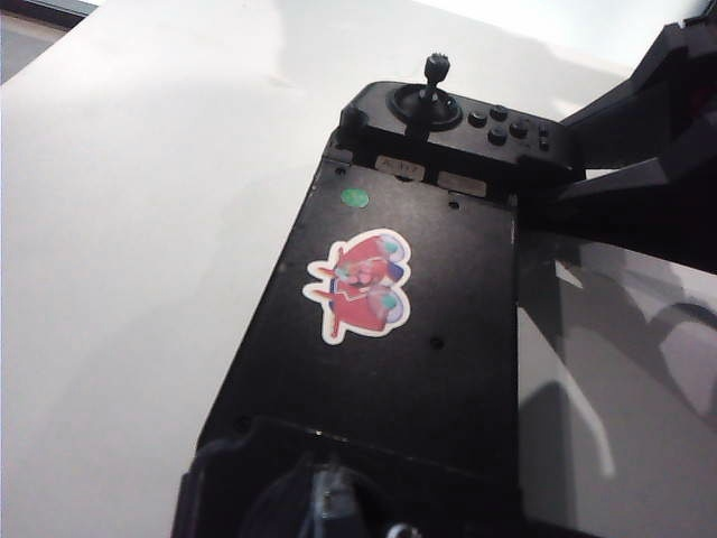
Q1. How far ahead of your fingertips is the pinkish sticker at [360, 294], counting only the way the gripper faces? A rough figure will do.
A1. 7 centimetres

